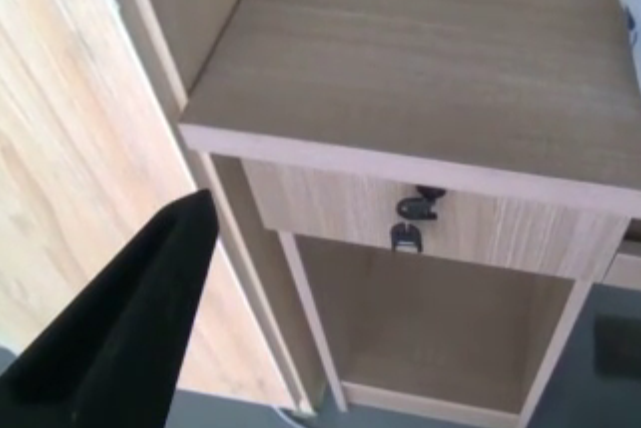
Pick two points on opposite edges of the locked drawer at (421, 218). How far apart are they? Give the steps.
Physical size ≈ 28.6 cm
Opposite edges: (253, 191), (616, 250)
Apparent size = √((616 - 253)² + (250 - 191)²) = 368 px
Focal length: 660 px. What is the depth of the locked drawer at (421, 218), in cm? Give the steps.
Depth = focal length × physical size / apparent size = 660 × 28.6 / 368 = 51.3 cm
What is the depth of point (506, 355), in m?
0.98
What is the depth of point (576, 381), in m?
1.09
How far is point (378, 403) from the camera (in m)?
1.03
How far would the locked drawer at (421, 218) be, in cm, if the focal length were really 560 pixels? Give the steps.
Depth = focal length × physical size / apparent size = 560 × 28.6 / 368 = 43.5 cm
